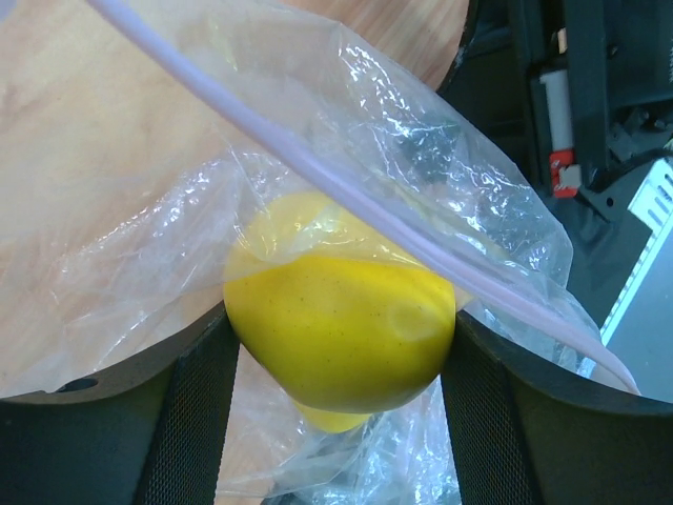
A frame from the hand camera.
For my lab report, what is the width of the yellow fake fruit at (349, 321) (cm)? 7.0cm.
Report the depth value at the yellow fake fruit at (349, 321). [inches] 4.2in.
